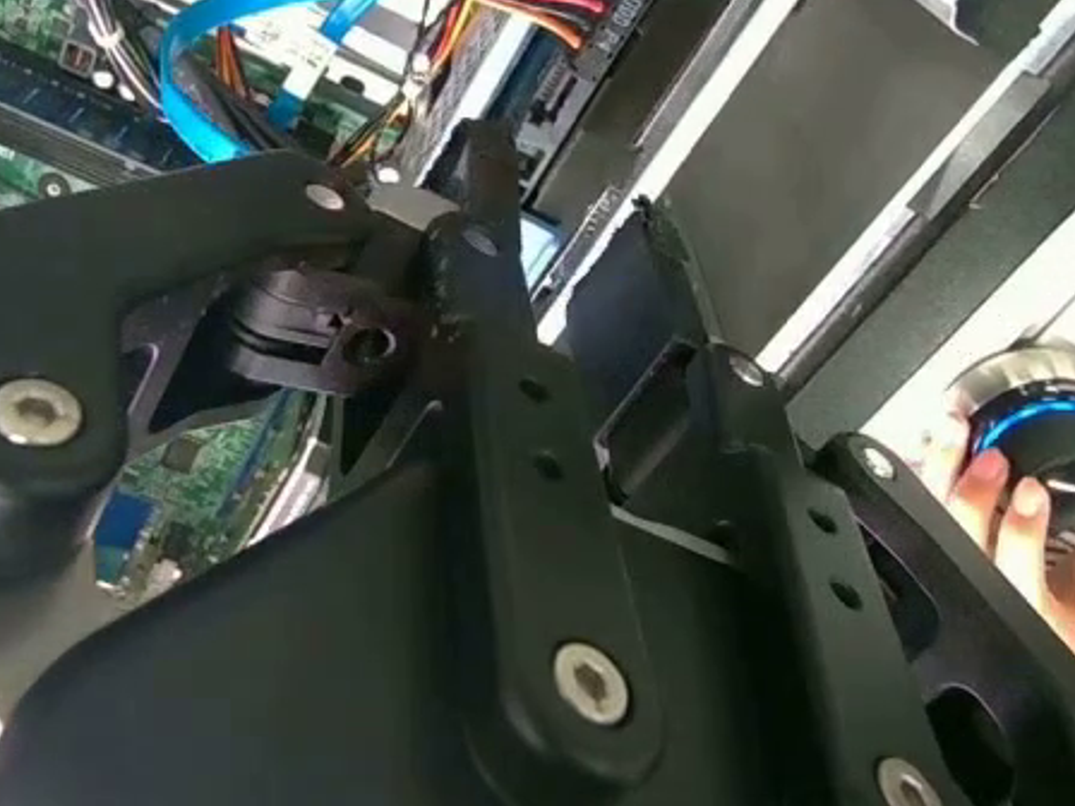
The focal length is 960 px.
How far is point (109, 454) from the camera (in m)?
0.066
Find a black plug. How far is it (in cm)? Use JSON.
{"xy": [622, 17], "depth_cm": 16.6}
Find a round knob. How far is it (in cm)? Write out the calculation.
Position in the image: (1040, 432)
Edge pixels: (1019, 341), (1057, 529)
Apparent size = √((1057 − 1019)² + (529 − 341)²) = 192 px
Real size ≈ 8.0 cm
Depth = focal length × real size / apparent size = 960 × 8.0 / 192 = 40.0 cm
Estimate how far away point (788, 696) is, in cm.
7.3
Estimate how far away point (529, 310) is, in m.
0.107
